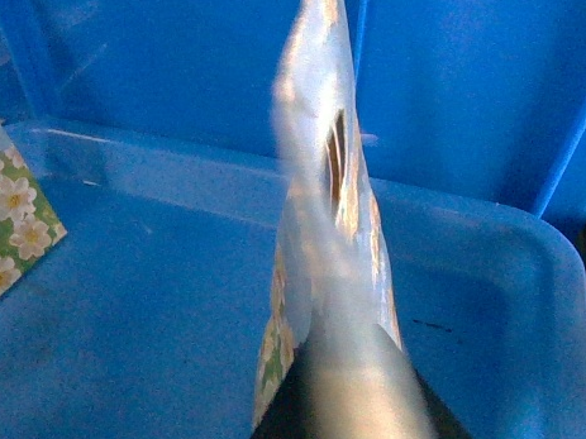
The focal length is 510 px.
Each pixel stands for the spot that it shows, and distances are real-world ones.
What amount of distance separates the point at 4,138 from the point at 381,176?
0.175 meters

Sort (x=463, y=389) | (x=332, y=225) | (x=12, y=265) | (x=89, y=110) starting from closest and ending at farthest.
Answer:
(x=332, y=225) < (x=463, y=389) < (x=12, y=265) < (x=89, y=110)

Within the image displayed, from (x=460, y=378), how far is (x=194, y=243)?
13.8 cm

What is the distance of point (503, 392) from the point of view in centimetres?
18.9

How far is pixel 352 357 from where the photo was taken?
3.39 inches

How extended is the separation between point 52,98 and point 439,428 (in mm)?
287

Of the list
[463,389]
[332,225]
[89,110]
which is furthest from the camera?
[89,110]

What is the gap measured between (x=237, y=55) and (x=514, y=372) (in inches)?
6.99

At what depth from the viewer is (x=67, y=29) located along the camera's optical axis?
254 millimetres

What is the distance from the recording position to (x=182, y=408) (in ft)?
0.634

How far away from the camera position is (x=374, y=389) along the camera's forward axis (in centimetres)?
8.3

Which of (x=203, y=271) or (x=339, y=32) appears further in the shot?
(x=203, y=271)

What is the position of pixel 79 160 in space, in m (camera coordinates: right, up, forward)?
(-0.122, 0.034, 0.292)

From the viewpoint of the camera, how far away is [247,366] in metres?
0.205

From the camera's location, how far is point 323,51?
9.9 cm

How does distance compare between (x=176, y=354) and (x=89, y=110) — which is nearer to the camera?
(x=176, y=354)

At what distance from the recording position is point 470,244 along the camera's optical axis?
229 mm

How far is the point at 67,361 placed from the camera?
0.684 ft

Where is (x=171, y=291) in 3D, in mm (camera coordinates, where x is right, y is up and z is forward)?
(-55, -33, 234)

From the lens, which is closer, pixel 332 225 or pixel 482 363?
pixel 332 225

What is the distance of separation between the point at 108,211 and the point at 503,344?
205 mm

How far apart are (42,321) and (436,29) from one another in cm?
20.5

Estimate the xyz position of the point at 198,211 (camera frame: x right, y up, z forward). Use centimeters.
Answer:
(-5.0, 0.4, 27.3)
